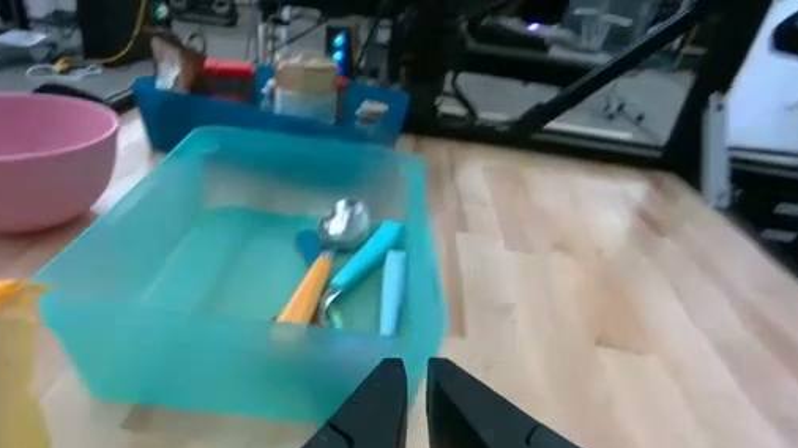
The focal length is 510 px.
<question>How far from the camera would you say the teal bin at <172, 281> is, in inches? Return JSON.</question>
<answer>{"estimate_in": 13.7}</answer>
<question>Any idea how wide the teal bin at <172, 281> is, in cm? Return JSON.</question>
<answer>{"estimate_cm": 18.5}</answer>
